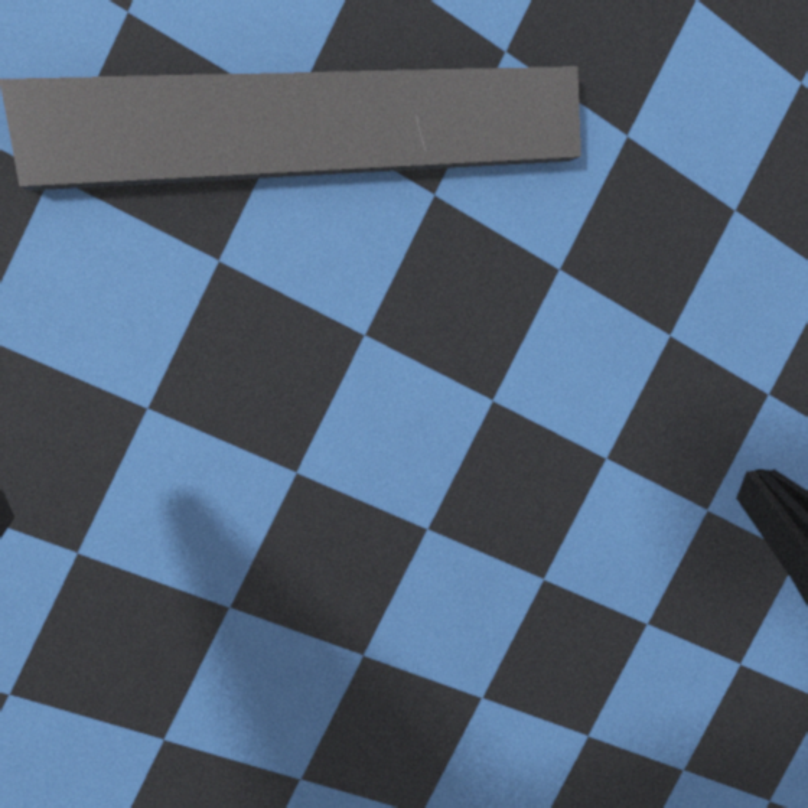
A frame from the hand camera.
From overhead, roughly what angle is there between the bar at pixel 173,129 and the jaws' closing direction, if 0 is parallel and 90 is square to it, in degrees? 4
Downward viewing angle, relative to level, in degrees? 74
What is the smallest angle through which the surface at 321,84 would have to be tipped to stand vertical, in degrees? 90
